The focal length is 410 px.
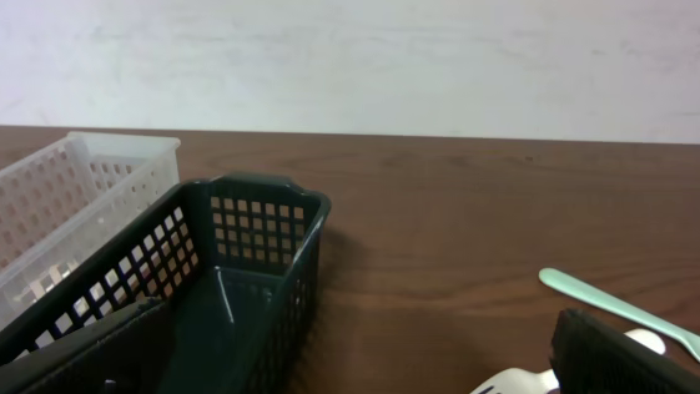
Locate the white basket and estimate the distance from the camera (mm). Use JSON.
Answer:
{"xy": [50, 202], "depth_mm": 383}

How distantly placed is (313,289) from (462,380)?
0.12 metres

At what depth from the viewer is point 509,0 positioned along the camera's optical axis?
0.49 meters

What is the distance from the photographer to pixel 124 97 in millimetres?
608

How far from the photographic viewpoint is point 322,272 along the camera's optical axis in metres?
0.36

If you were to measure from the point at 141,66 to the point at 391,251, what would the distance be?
454mm

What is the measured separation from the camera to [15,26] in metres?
0.56

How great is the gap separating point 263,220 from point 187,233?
6.1cm

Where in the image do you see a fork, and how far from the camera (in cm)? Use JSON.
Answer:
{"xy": [512, 393], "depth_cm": 26.1}

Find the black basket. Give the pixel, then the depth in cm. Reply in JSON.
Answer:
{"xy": [233, 276], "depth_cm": 35.2}

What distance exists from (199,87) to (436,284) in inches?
17.56

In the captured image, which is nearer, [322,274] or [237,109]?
[322,274]

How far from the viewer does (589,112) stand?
0.57m

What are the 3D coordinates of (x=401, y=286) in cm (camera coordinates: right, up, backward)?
(4.4, -7.6, -34.6)

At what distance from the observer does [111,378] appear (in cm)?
7.7

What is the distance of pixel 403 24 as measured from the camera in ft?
1.70

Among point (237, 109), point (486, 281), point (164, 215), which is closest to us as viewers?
point (164, 215)

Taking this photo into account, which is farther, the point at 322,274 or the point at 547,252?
the point at 547,252

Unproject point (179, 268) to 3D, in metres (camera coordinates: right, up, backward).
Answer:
(-0.133, -0.056, -0.320)

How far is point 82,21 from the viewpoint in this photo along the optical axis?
549 millimetres
